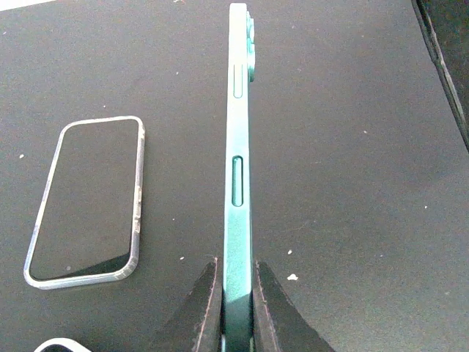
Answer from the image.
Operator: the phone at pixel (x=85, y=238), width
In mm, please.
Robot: It measures about 80 mm.
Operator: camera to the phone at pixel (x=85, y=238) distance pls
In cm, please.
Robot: Approximately 20.9 cm.
